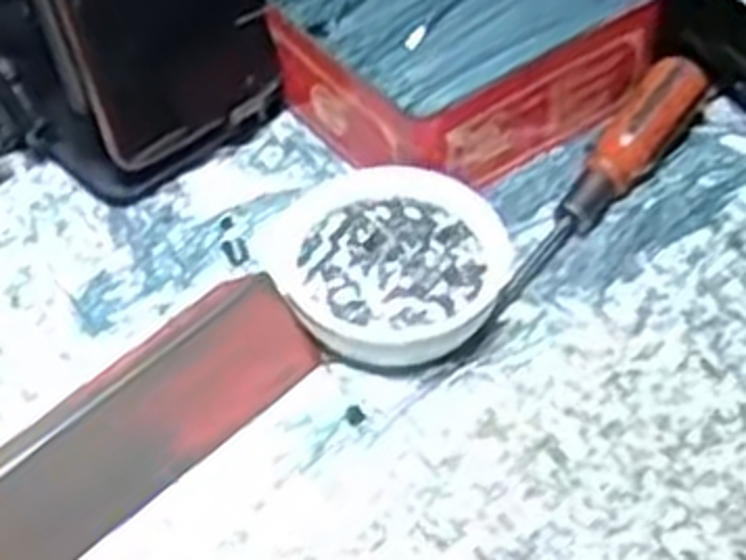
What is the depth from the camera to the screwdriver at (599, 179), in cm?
52.5
